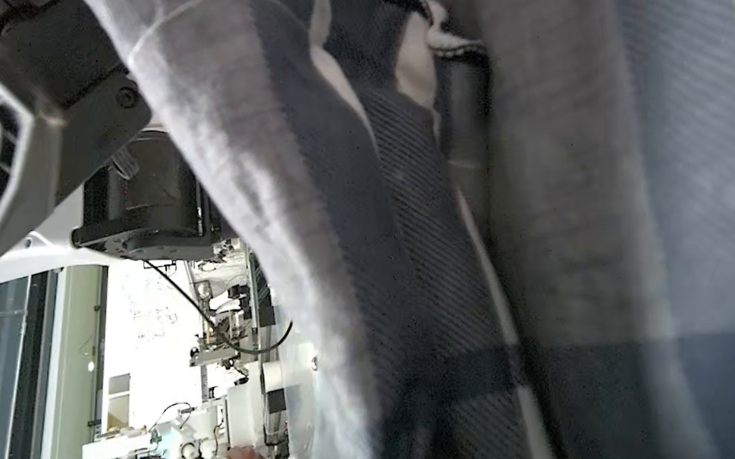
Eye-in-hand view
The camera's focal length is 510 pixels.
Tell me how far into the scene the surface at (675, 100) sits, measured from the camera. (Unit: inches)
2 in

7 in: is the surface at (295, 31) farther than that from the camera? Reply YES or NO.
NO

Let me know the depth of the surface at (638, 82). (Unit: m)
0.06 m

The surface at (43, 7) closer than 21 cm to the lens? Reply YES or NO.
YES

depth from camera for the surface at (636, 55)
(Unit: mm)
62 mm

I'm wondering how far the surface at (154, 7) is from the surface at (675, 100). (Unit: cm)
7 cm

